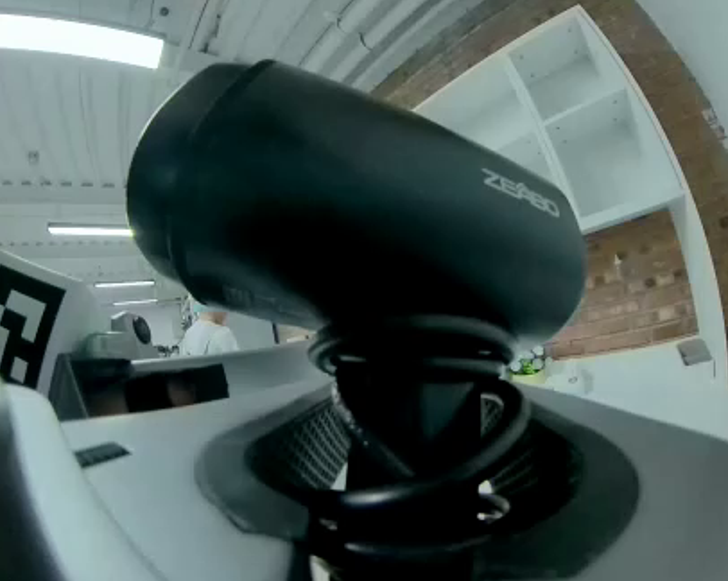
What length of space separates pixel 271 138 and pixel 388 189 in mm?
34

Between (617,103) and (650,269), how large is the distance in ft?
1.880

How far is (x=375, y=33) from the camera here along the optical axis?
1.033m

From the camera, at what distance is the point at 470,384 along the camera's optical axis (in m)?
0.094

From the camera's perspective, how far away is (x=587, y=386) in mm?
689

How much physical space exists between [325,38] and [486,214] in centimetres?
169.6

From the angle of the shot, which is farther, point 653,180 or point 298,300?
point 653,180

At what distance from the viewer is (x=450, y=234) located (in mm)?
72

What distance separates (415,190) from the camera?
0.069 m

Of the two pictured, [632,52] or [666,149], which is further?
[632,52]

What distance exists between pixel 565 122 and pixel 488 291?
2.823 ft

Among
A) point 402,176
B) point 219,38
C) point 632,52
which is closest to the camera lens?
point 402,176

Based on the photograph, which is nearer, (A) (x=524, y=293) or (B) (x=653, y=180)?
(A) (x=524, y=293)

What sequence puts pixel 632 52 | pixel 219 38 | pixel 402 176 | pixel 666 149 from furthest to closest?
pixel 219 38, pixel 632 52, pixel 666 149, pixel 402 176

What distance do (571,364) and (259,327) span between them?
2.587 m

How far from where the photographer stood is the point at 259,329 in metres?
2.680

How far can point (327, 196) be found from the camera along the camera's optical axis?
6.7 centimetres

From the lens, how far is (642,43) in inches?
15.44

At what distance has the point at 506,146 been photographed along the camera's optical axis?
0.679 meters

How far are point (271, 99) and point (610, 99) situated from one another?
89.8 cm

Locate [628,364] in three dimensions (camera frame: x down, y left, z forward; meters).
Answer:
(0.293, -0.855, 0.640)

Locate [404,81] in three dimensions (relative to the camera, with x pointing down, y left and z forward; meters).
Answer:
(-1.219, -0.191, 1.290)

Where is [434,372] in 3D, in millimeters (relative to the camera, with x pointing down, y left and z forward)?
(28, -23, 89)
